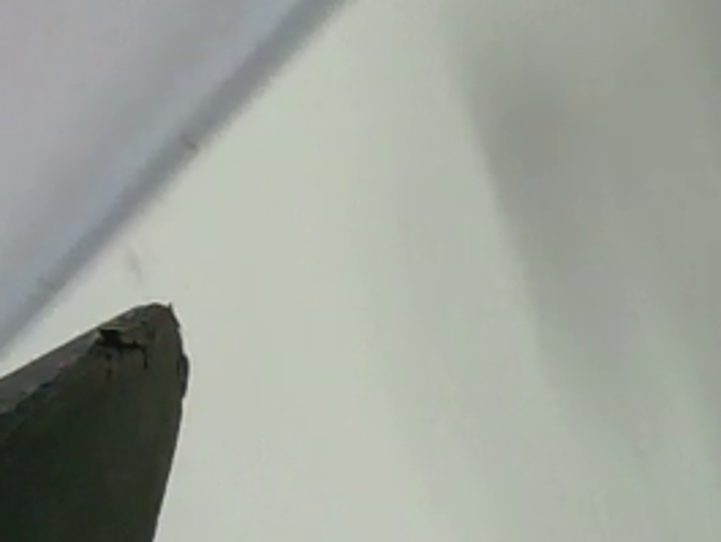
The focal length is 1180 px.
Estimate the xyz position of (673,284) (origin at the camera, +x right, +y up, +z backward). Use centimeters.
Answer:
(5.0, -0.3, -18.0)

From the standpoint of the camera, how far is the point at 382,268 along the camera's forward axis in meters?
0.244

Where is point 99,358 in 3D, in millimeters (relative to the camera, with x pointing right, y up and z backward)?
(-26, -9, -130)

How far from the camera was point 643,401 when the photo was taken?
19.0 cm

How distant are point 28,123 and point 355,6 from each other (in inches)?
3.58

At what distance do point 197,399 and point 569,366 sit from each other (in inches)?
5.66

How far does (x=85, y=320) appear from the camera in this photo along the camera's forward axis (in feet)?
1.225

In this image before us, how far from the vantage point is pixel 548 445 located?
211mm

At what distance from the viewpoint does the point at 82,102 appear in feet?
0.927

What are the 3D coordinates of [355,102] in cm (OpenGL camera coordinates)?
(0.1, 3.3, -24.2)

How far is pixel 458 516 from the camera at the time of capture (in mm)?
237

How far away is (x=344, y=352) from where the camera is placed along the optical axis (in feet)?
0.857

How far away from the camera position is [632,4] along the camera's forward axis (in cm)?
17.8

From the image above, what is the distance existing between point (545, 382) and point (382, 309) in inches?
1.92

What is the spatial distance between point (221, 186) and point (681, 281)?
143 millimetres

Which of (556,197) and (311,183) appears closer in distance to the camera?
(556,197)

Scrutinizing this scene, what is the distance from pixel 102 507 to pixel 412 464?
0.409 feet

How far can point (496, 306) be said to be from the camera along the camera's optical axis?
216 mm

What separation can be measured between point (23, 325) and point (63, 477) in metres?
0.310

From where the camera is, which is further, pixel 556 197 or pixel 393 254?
pixel 393 254
